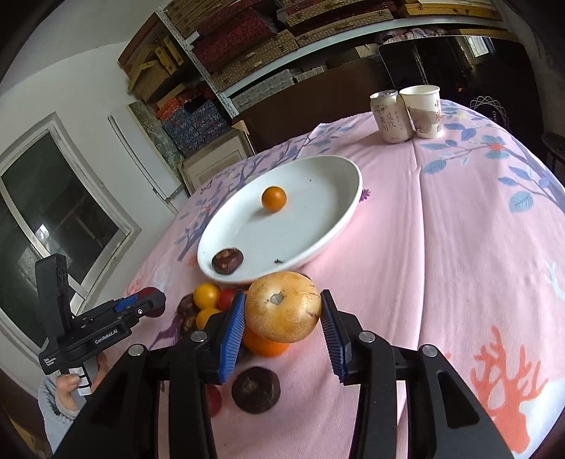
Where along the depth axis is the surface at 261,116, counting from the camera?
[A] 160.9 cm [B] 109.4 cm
B
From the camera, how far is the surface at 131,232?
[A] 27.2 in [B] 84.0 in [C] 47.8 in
C
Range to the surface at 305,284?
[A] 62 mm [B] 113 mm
B
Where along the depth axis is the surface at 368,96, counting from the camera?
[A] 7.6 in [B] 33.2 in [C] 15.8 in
B
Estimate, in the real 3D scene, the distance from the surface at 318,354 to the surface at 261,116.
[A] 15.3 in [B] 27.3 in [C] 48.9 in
C
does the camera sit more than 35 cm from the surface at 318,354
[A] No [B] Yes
A
